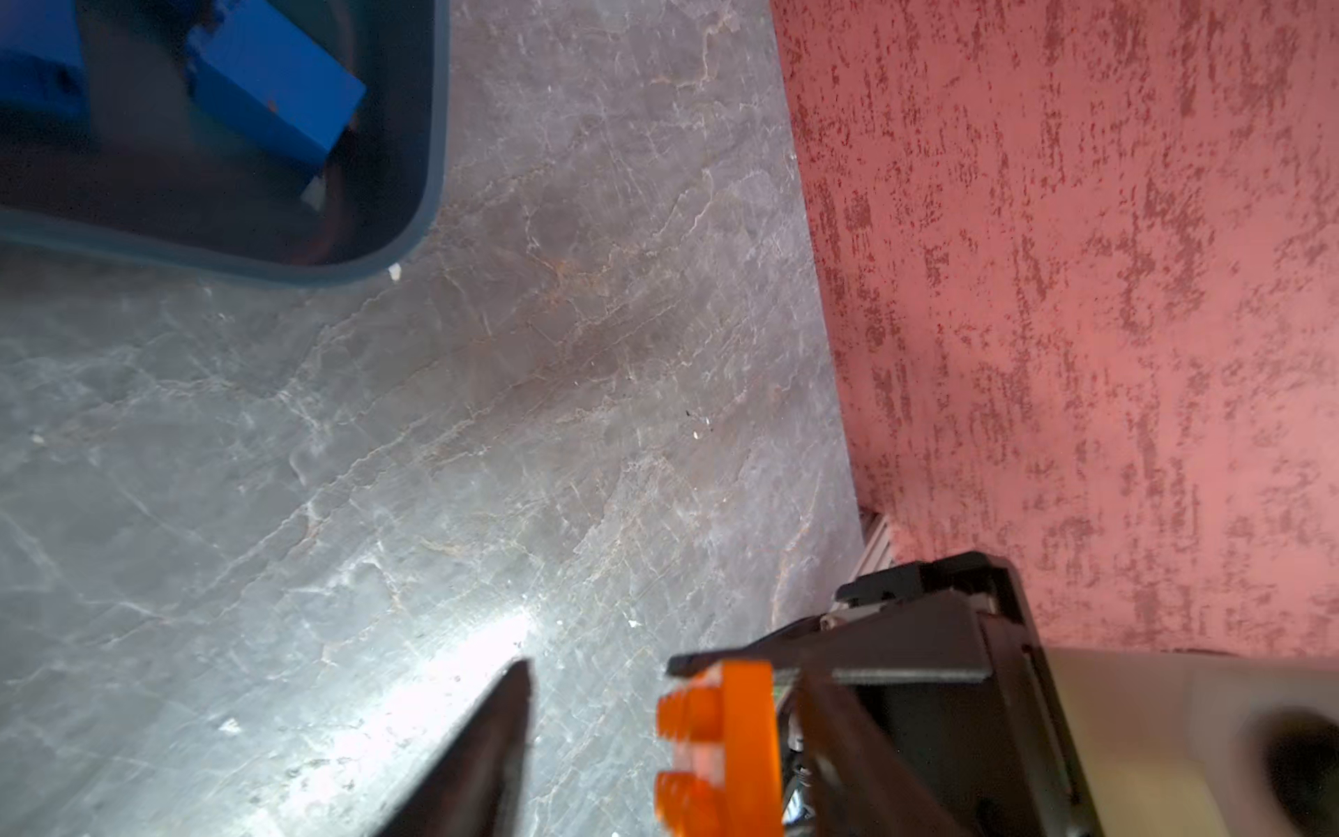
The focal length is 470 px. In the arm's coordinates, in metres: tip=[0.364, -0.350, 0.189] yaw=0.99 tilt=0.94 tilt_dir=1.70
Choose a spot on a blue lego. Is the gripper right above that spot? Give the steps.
Blue lego: pixel (267, 79)
Spot straight below the gripper: (381, 561)
Error right in the image ≈ -0.053 m
Error up in the image ≈ 0.166 m
Image right, in the arm's axes = (cos(yaw), sin(yaw)) = (cos(0.99), sin(0.99)) = (0.549, 0.836)
Image up, in the arm's axes = (-sin(yaw), cos(yaw)) = (-0.836, 0.549)
Move = error right * image right + error up * image up = -0.053 * (0.549, 0.836) + 0.166 * (-0.836, 0.549) = (-0.168, 0.047) m
Target = tip + move = (0.364, -0.350) + (-0.168, 0.047) = (0.196, -0.303) m
Length of the move = sqrt((-0.168)^2 + 0.047^2) = 0.174 m
Lined up (within 0.02 m)? 0.174 >= 0.02, so no
